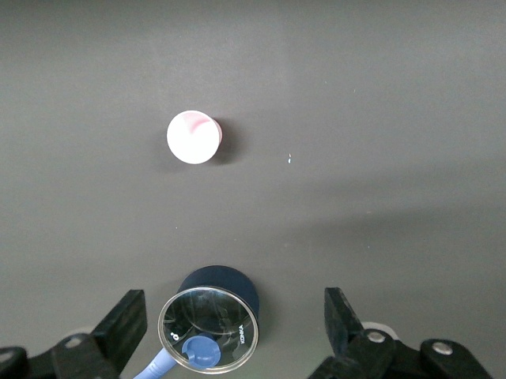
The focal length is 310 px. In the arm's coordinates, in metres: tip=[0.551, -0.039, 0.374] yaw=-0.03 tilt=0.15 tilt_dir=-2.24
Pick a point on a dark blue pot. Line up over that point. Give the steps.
Dark blue pot: at (235, 314)
Going straight down, the gripper lands at: (268, 184)
Offset right in the image ≈ -0.058 m
Offset up in the image ≈ -0.223 m
Image right, in the arm's axes = (cos(yaw), sin(yaw)) = (cos(-0.03), sin(-0.03)) = (1.000, -0.030)
Image up, in the arm's axes = (-sin(yaw), cos(yaw)) = (0.030, 1.000)
Move = offset right · image right + offset up · image up = -0.058 · (1.000, -0.030) + (-0.223) · (0.030, 1.000) = (-0.065, -0.221) m
Target = tip + move = (0.551, -0.039) + (-0.065, -0.221) = (0.486, -0.260) m
Distance to move = √((-0.065)² + (-0.221)²) = 0.230 m
Lined up before moving (within 0.02 m)? 0.230 ≥ 0.02, so no
